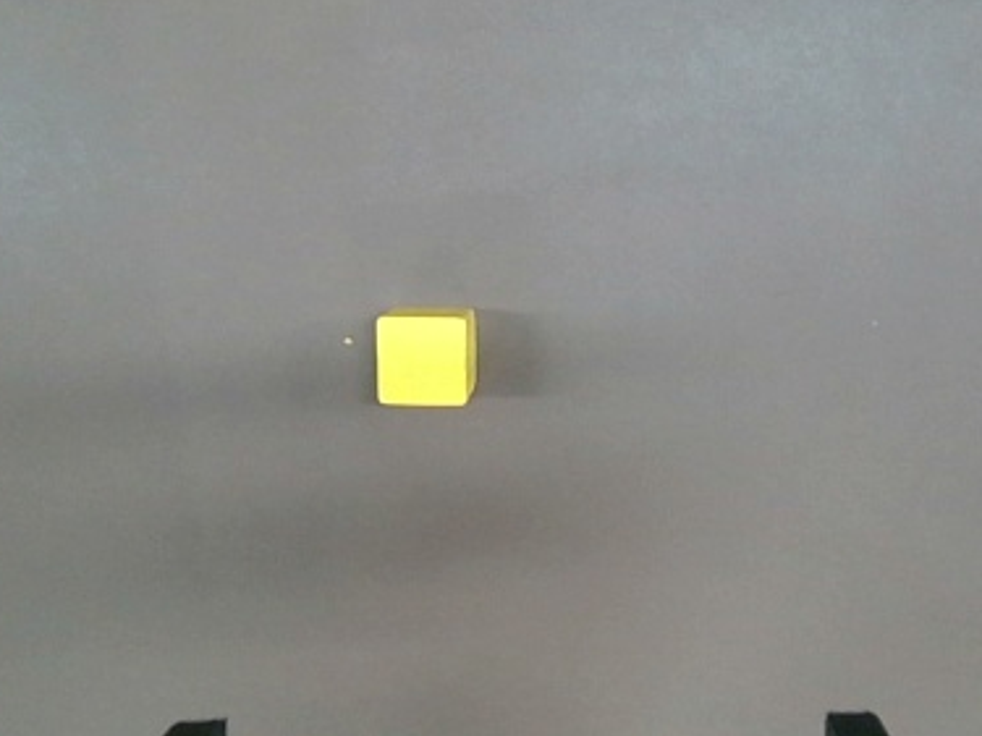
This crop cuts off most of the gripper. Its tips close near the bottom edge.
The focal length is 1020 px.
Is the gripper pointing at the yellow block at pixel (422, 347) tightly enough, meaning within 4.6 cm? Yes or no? no
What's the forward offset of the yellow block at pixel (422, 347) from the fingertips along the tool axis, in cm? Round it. 39
